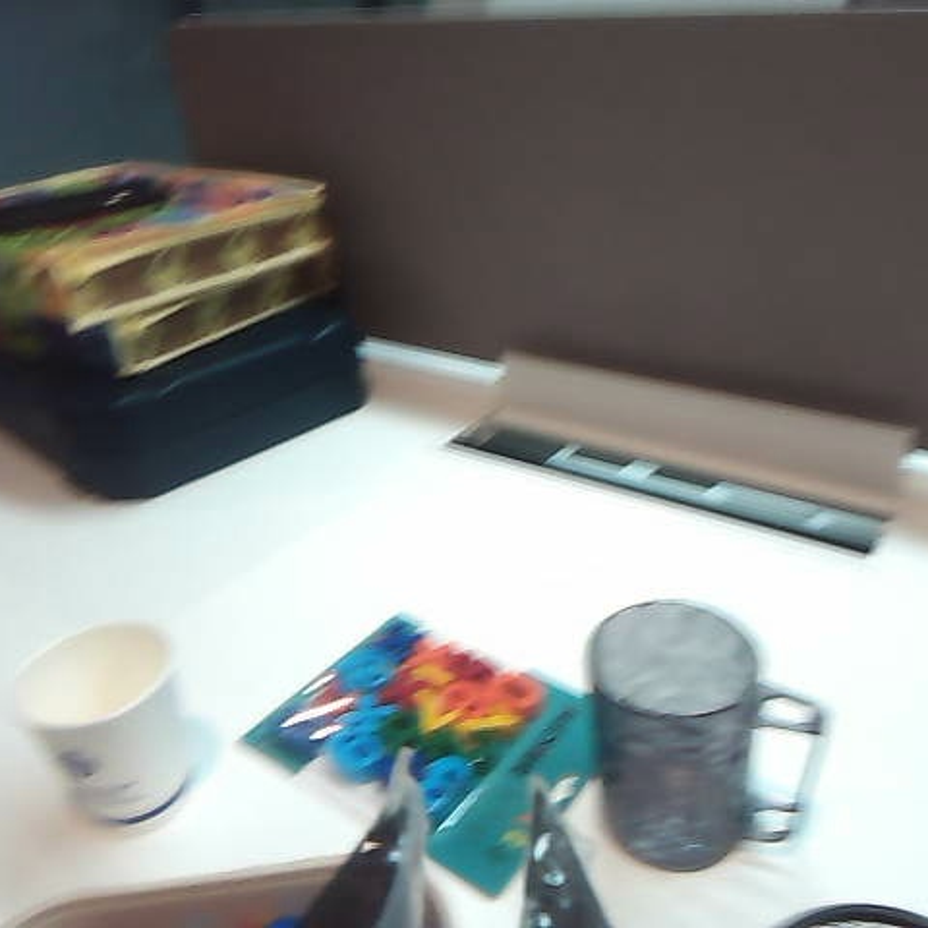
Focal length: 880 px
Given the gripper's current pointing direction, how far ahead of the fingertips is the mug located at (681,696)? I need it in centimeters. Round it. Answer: 20 cm
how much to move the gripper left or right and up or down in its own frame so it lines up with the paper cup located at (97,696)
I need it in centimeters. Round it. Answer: left 23 cm, then down 25 cm
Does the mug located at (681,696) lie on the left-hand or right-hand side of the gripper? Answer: right
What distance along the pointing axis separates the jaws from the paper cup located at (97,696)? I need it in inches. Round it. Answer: 10 in
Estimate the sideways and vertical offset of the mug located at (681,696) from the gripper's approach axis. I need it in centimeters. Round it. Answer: right 6 cm, then down 19 cm
